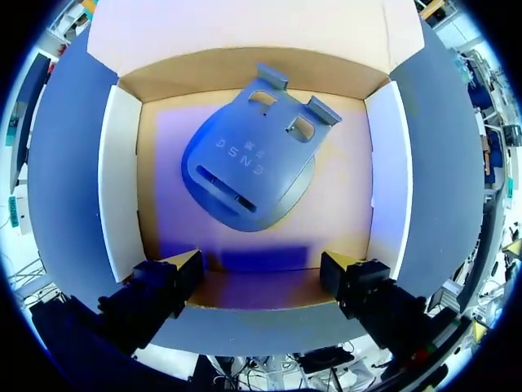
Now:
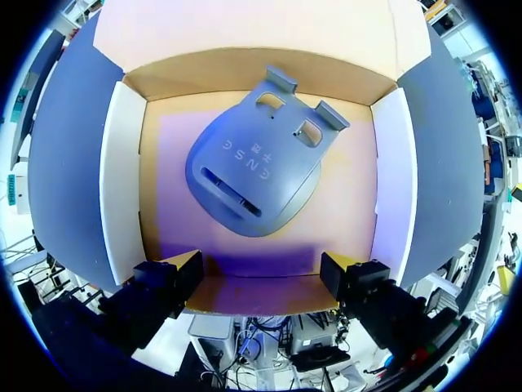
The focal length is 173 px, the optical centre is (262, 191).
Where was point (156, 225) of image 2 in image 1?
moved
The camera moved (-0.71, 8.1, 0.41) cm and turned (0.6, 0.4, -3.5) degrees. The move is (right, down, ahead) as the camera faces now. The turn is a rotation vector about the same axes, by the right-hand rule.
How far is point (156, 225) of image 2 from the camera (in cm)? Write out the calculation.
In image 1: it moved, so can't triangulate
Estimated depth: about 11.1 cm
